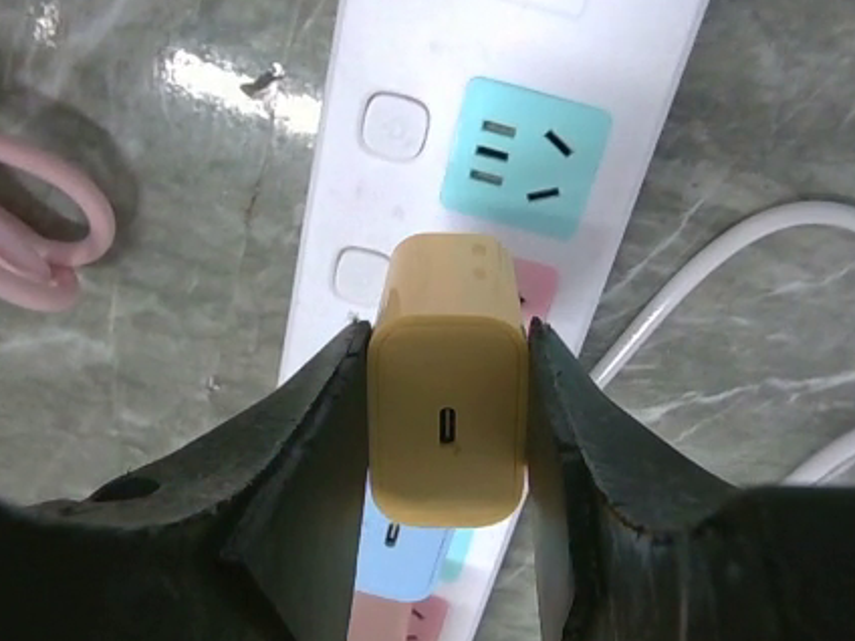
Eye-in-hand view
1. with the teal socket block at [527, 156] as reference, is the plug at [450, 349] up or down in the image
down
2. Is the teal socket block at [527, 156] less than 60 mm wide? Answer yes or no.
yes
